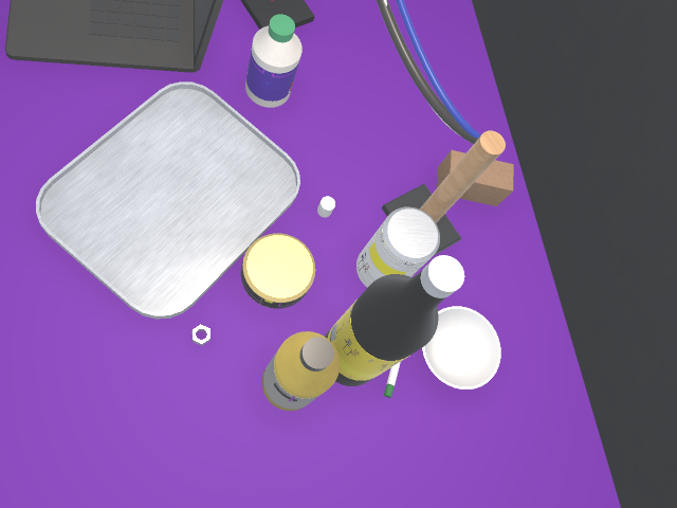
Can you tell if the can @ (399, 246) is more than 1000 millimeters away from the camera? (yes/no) No
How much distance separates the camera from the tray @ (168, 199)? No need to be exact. Depth: 798 millimeters.
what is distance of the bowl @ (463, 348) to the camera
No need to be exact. Around 818 millimeters.
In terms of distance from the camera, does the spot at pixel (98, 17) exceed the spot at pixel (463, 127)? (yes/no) Yes
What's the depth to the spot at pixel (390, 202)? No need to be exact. The camera is 853 millimeters from the spot at pixel (390, 202).
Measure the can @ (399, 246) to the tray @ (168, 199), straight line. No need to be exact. They're about 288 millimeters apart.
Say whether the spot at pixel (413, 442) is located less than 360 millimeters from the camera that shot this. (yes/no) No
